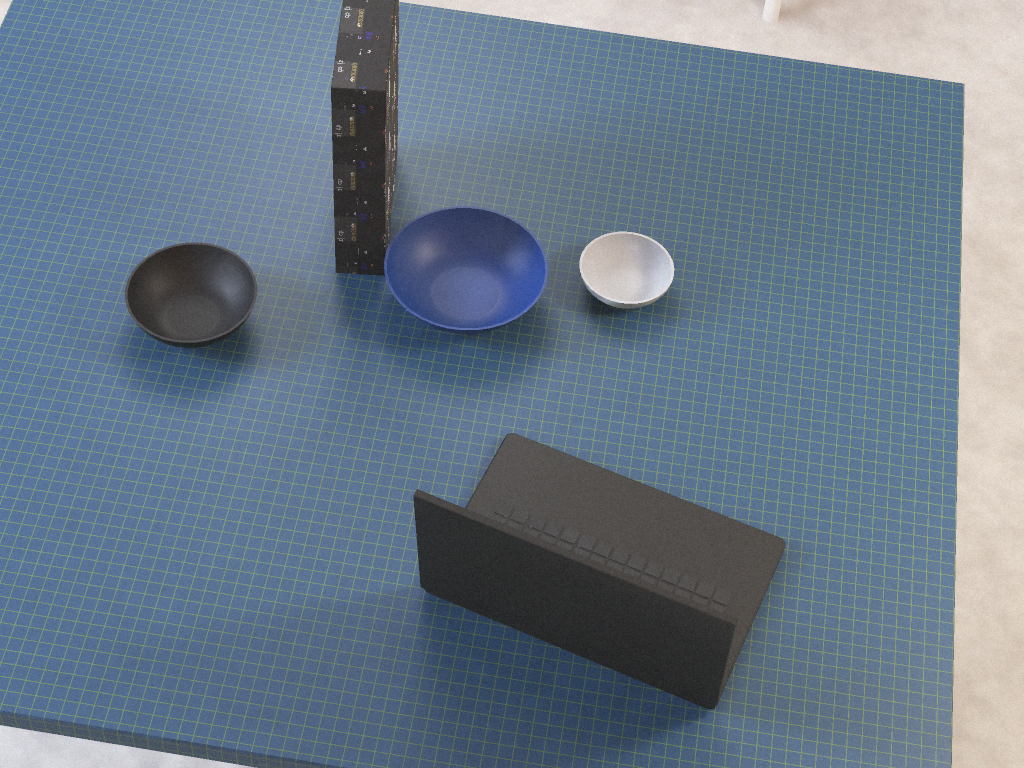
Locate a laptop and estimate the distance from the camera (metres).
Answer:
(589, 590), 1.877 metres

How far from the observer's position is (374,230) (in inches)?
88.42

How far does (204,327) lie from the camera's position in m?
2.242

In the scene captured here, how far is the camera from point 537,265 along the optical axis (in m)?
2.281

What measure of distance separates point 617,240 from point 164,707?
769 millimetres

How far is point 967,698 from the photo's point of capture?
272.7 centimetres

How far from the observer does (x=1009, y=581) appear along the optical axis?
2.848 m

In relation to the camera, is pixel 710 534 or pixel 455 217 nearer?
pixel 710 534

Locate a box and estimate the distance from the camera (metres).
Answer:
[364,133], 2.124 metres

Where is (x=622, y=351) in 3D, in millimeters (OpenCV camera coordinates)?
(125, -37, 2258)

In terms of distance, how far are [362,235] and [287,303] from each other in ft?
0.387

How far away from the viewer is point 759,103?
2.516 metres

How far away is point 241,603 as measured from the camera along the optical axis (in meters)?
2.031

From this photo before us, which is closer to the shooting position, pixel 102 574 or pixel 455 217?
pixel 102 574

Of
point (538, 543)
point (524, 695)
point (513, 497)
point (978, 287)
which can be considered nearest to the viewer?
point (538, 543)

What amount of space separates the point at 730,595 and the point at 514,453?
282 millimetres

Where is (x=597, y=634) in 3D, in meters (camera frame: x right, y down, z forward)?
(0.084, 0.245, 1.950)

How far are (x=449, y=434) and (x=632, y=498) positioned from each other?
8.44 inches

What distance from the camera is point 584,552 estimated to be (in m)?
2.075
